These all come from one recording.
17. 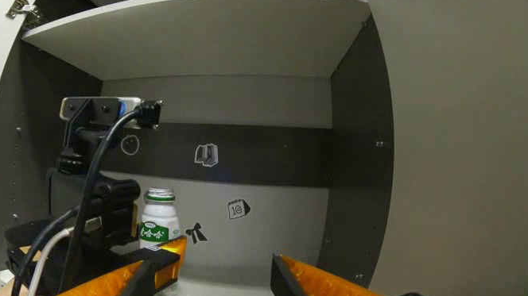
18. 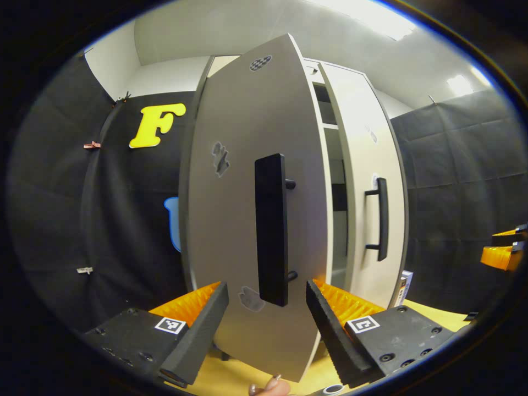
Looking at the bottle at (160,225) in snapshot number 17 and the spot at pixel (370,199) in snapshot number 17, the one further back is the bottle at (160,225) in snapshot number 17.
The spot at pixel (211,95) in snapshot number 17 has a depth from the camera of 0.439 meters.
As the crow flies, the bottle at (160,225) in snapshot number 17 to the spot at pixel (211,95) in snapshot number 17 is 0.269 meters.
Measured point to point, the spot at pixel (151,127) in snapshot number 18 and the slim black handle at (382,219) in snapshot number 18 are 1.154 meters apart.
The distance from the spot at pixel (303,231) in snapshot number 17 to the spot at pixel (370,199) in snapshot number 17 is 0.198 meters.
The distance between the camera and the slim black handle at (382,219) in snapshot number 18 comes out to 0.185 meters.
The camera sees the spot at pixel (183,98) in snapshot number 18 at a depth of 0.900 meters.
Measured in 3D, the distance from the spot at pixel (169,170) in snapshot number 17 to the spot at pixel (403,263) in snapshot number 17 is 0.392 meters.
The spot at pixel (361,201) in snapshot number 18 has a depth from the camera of 0.208 meters.
